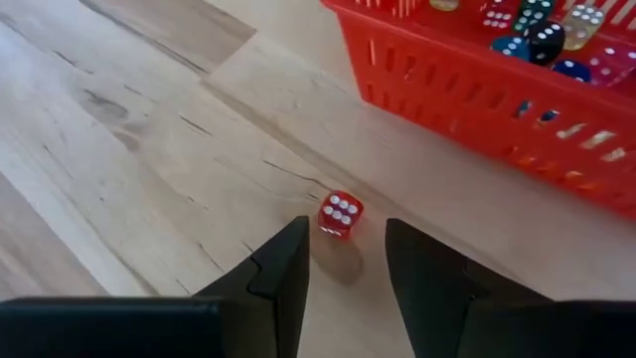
the basket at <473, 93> left/right of gripper: Right.
the small red die at <341, 208> height off gripper centerline, wrist view: Up 0.007 meters.
the basket z-depth: 0.099 meters.
the small red die at <341, 208> forward offset from the gripper tips along the approach axis: 0.009 meters.
